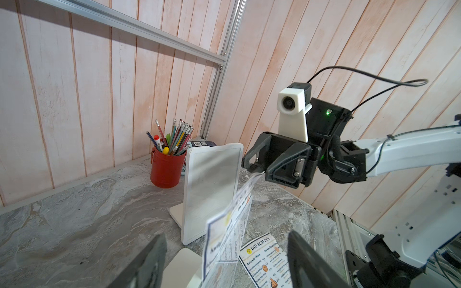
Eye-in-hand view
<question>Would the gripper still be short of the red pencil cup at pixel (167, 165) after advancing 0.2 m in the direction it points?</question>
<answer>Yes.</answer>
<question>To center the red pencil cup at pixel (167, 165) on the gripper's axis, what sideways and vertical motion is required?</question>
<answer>Left: 0.168 m, then down: 0.163 m.</answer>
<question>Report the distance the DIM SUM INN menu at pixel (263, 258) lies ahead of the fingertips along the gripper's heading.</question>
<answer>Approximately 0.184 m.</answer>
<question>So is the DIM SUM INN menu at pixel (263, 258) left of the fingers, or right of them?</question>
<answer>Right.</answer>
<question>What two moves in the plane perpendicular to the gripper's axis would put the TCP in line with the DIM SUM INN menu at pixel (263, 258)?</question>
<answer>Right: 0.094 m, then down: 0.333 m.</answer>
